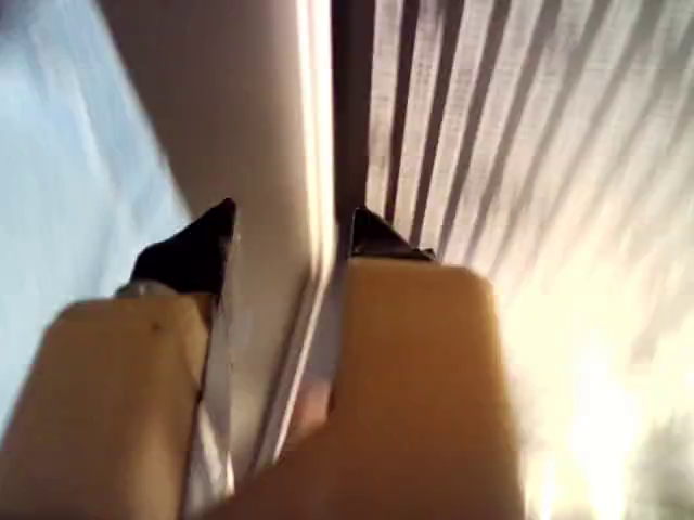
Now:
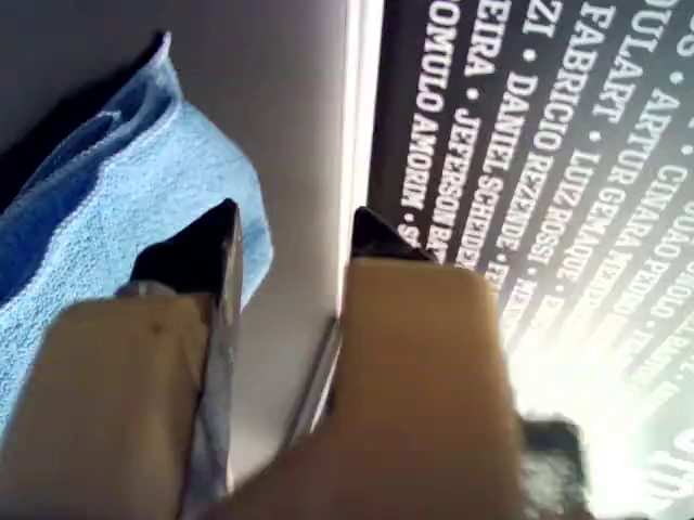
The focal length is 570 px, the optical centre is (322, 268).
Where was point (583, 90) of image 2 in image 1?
[544, 5]
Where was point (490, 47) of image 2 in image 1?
out of view
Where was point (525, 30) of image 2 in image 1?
out of view
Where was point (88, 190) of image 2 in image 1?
out of view
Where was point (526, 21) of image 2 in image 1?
out of view
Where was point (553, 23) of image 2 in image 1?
out of view
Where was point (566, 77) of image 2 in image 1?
out of view
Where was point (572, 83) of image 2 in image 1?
out of view
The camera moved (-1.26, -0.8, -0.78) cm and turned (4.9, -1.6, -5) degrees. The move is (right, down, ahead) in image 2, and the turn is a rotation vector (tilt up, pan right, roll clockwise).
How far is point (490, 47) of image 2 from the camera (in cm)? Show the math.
Same point in image 1: out of view, so can't triangulate
Depth by eye ≈ 54.1 cm
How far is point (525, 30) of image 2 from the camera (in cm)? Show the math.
Same point in image 1: out of view, so can't triangulate
Depth by eye ≈ 51.8 cm
